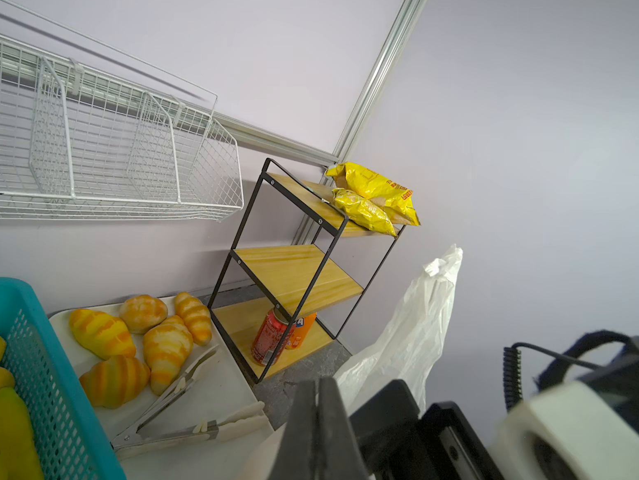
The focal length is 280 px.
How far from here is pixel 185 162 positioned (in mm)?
506

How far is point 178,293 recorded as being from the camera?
0.67 m

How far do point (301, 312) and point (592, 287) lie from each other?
0.58m

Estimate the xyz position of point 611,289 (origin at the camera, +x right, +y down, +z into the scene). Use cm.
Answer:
(56.2, 9.0, 55.5)

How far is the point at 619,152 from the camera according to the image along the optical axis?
54.4 cm

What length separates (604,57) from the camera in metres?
0.55

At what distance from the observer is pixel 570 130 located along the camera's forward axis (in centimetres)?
57.8

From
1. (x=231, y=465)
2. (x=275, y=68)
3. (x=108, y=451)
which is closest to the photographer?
(x=108, y=451)

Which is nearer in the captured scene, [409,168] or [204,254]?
[204,254]

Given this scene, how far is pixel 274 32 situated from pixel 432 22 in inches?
17.90

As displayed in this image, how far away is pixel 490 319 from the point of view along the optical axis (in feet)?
2.18

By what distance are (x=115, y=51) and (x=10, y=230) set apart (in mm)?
278

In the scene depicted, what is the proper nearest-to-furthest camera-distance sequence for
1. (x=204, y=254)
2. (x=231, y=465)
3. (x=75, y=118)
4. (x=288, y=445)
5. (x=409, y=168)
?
(x=288, y=445)
(x=75, y=118)
(x=231, y=465)
(x=204, y=254)
(x=409, y=168)

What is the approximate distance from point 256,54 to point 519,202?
2.027 feet

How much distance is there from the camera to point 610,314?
55.6 cm

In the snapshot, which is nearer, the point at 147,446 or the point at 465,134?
the point at 147,446

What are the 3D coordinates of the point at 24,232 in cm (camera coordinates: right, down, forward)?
(-43.1, -1.0, 39.0)

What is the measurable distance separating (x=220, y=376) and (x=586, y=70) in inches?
35.62

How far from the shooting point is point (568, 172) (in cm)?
58.3

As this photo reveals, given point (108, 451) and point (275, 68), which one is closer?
point (108, 451)

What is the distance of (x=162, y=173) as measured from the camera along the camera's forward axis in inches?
19.26

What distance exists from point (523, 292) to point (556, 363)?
0.64m

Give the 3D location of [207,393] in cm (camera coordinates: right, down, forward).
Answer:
(-20.0, 25.4, 48.7)
